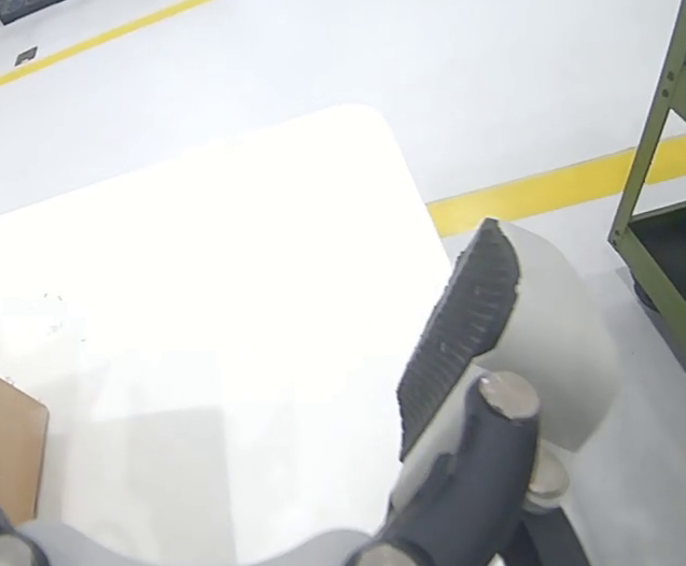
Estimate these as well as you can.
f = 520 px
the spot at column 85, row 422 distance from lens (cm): 40.2
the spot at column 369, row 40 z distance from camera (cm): 160.6
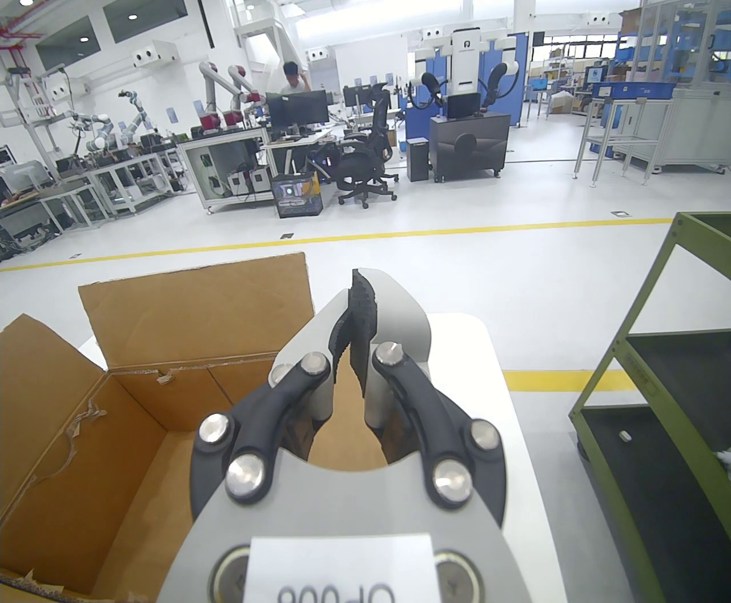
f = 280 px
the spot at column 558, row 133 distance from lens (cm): 452.8
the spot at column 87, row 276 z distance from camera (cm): 256.9
